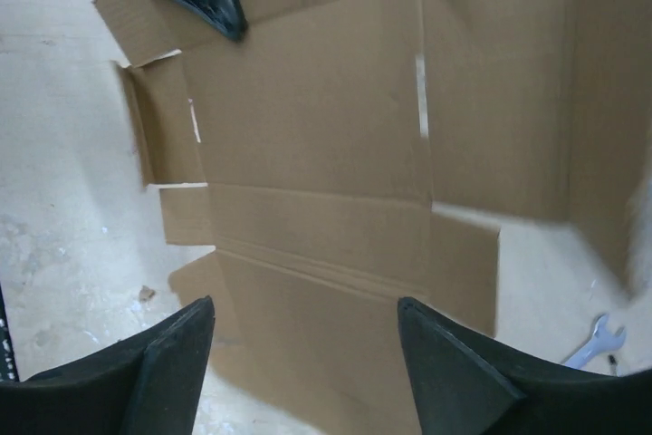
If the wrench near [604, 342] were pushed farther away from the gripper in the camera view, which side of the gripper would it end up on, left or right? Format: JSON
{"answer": "right"}
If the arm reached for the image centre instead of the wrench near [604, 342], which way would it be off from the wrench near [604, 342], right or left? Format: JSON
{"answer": "left"}
